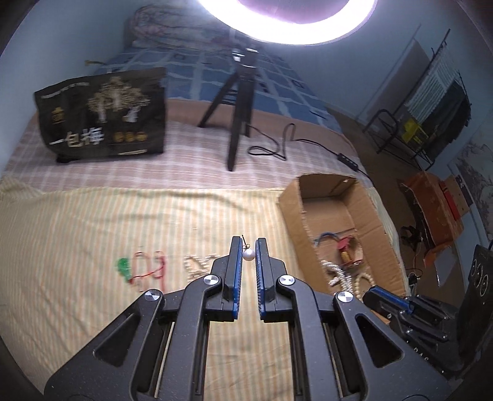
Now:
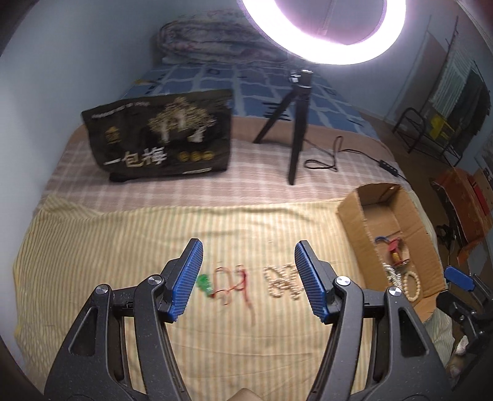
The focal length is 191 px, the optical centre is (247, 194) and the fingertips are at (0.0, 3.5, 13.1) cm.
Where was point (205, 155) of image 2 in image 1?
[139, 136]
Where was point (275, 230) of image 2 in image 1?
[201, 217]
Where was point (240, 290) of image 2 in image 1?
[158, 278]
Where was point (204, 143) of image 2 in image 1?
[138, 124]
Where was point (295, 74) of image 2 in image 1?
[238, 53]
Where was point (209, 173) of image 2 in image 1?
[145, 155]
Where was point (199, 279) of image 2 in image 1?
[120, 262]
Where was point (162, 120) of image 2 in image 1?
[99, 99]
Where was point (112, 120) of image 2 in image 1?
[57, 101]
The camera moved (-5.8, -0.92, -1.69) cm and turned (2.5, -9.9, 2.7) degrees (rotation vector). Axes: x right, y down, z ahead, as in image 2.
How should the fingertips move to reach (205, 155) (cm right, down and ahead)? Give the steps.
Match in image 1: (139, 136)
Lens distortion: too large to triangulate
Depth ~ 29.5 cm
Right of the camera ~ -6.6 cm
Down from the camera ~ -6.2 cm
Offset = (right, down, depth) - fingertips = (-6.6, -6.2, 29.5) - (0.0, 3.5, 13.1) = (-6.6, -9.7, 16.4) cm
Between the fingers? no
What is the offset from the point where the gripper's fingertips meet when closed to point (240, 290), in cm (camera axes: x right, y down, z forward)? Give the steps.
Match in image 1: (158, 278)
Lens distortion: too large to triangulate
Depth ~ 22.1 cm
Right of the camera ~ -0.8 cm
Down from the camera ~ 12.2 cm
Offset = (right, down, depth) - fingertips = (-0.8, 12.2, 22.1) - (0.0, 3.5, 13.1) = (-0.8, 8.7, 9.0) cm
Between the fingers? no
